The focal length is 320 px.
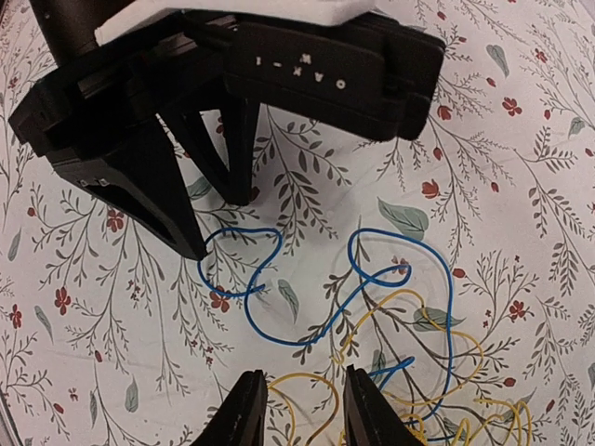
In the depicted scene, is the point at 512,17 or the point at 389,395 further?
the point at 512,17

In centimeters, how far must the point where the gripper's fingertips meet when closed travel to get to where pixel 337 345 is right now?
7.6

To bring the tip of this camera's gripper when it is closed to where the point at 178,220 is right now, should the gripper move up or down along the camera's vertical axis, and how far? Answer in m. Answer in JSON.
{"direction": "up", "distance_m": 0.052}

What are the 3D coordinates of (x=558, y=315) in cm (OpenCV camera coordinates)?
(17.6, 6.4, 15.9)

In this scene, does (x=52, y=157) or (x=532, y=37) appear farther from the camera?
(x=532, y=37)

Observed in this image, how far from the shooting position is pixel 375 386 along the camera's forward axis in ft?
0.26

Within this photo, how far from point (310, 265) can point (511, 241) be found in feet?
0.42

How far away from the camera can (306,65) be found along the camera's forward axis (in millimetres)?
64

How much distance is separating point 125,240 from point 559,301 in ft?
0.96

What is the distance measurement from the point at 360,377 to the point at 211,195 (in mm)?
136

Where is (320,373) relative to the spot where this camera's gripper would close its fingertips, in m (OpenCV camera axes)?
(0.011, 0.032, 0.069)

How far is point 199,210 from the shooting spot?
182 millimetres

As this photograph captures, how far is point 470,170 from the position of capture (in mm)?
178

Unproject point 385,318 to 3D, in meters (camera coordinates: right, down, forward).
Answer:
(0.048, 0.054, 0.166)

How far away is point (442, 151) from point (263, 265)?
0.13 m

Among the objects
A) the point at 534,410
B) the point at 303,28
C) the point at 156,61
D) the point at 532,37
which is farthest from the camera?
the point at 532,37

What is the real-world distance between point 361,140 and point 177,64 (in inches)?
4.74

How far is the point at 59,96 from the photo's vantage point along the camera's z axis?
0.07 m

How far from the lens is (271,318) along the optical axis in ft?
0.56

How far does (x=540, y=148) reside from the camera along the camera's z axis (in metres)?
0.18

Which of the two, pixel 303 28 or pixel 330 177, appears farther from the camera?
pixel 330 177

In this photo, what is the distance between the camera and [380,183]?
179 mm

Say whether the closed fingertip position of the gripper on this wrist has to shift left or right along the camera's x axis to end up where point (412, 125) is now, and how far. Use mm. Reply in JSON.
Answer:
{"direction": "right", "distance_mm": 24}

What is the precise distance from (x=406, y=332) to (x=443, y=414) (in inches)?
2.45

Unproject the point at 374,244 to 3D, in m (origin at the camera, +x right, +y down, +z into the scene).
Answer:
(0.042, 0.013, 0.173)

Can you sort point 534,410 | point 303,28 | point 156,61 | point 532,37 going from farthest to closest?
point 532,37, point 534,410, point 156,61, point 303,28

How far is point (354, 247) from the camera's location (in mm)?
174
